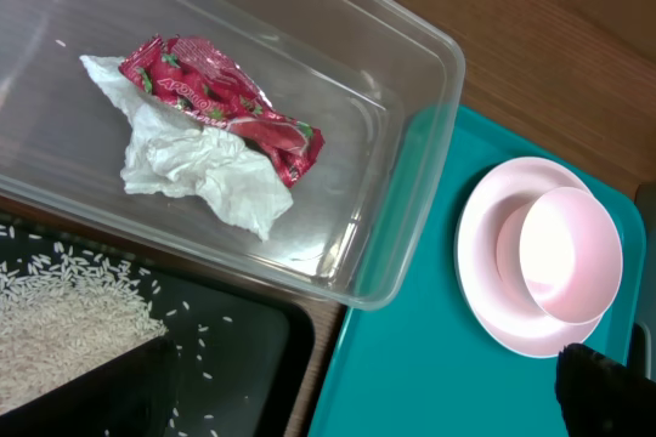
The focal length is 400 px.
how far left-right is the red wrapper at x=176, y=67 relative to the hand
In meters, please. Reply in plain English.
To be in line with the red wrapper at x=176, y=67, the fingertips should slide 0.124 meters left.
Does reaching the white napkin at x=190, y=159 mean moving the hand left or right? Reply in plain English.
With the gripper as reference, the white napkin at x=190, y=159 sits to the left.
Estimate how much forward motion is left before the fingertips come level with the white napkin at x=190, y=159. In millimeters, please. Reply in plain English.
Measured along the approach axis, the fingertips are short of the white napkin at x=190, y=159 by 176 millimeters.
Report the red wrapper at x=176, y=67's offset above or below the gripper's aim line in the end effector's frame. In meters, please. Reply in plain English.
In the gripper's own frame, the vertical correction needed to align with the red wrapper at x=176, y=67 is 0.050 meters up.
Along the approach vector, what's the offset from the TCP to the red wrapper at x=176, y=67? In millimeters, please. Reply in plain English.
Measured along the approach axis, the fingertips are short of the red wrapper at x=176, y=67 by 198 millimeters.
